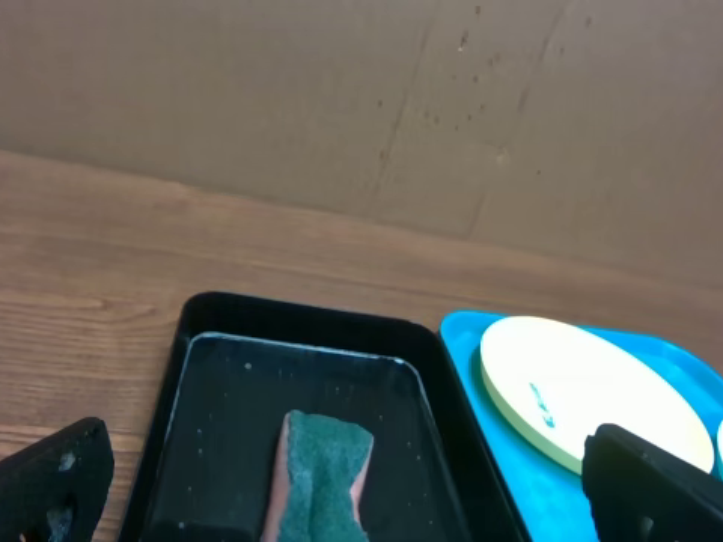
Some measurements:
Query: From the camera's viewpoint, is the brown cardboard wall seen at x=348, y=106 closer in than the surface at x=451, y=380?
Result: No
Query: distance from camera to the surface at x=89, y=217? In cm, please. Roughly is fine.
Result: 45cm
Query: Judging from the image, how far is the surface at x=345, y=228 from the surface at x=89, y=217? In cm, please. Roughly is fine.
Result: 28cm
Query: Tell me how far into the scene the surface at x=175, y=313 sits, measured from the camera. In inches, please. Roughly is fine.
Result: 15in
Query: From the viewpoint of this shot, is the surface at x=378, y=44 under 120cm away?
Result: Yes
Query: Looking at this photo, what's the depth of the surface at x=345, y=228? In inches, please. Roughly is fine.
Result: 23in
